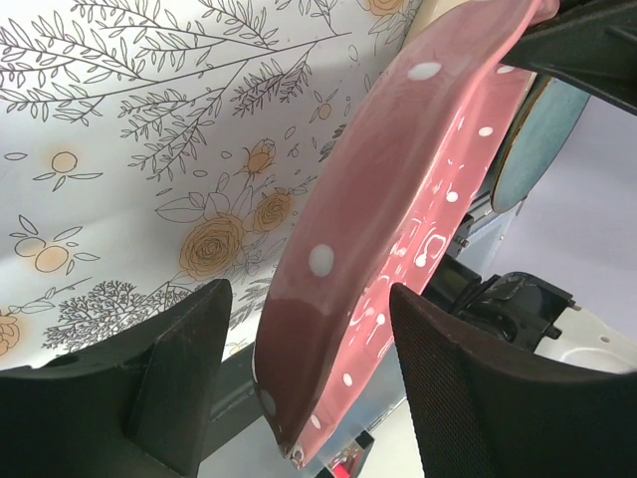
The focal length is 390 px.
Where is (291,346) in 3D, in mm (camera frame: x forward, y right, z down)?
(95, -5, 25)

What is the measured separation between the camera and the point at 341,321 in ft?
0.275

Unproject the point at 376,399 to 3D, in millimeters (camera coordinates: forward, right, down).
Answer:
(693, 118, 280)

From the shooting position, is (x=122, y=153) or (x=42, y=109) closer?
(x=42, y=109)

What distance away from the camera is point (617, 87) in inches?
6.34

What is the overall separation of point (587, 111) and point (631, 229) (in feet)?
0.569

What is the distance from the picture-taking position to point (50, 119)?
0.131 m

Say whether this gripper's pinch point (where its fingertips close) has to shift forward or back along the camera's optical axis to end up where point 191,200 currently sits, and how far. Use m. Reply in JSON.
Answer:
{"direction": "forward", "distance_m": 0.039}

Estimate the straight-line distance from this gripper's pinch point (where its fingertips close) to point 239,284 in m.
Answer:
0.108

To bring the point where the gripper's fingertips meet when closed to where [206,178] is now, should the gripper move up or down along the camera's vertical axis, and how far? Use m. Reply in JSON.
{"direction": "up", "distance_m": 0.049}

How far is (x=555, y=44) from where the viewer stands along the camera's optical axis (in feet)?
0.481

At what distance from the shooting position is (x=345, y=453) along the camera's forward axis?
76.5cm

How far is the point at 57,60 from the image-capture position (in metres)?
0.123

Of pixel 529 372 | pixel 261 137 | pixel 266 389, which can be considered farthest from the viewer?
pixel 261 137

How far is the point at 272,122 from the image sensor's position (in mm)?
197

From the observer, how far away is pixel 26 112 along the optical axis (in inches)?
4.92

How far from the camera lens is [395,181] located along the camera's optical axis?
77mm

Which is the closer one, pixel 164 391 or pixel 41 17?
pixel 164 391

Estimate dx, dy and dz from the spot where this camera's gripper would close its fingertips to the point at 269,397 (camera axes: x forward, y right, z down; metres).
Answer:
(-0.043, -0.010, 0.024)

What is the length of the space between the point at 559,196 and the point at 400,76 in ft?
1.983

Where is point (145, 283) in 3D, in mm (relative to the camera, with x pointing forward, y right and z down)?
(196, -83, 20)

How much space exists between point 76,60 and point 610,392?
0.158 metres

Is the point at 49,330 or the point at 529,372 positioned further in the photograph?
the point at 49,330

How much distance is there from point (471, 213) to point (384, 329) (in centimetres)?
31.2

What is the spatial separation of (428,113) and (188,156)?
126 millimetres

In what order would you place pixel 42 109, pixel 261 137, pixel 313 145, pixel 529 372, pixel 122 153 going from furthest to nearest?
pixel 313 145, pixel 261 137, pixel 122 153, pixel 42 109, pixel 529 372

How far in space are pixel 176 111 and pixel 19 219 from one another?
7.1cm
